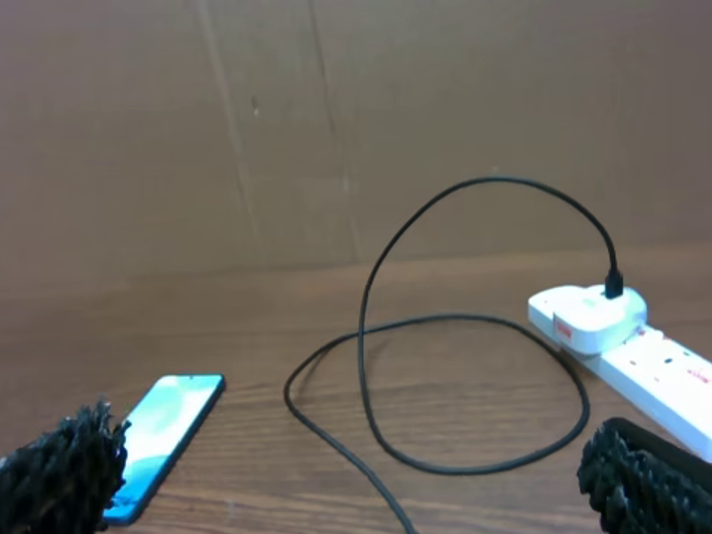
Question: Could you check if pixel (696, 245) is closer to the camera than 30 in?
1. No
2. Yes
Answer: 2. Yes

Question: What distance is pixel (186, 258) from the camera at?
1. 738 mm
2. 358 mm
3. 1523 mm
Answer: 1. 738 mm

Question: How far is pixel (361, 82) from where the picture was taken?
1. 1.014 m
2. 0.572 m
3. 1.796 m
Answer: 2. 0.572 m

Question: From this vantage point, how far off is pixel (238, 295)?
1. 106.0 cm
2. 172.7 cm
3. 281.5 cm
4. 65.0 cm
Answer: 4. 65.0 cm

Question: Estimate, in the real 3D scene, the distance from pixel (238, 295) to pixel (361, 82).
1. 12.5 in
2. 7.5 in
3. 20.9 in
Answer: 1. 12.5 in

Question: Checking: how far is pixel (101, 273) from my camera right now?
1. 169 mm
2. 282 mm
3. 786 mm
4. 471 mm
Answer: 3. 786 mm

